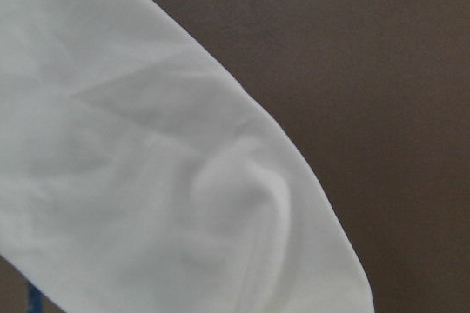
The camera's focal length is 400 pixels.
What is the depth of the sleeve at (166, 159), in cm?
17.6
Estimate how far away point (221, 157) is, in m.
0.174
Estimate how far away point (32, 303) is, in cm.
18.0
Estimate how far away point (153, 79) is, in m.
0.177
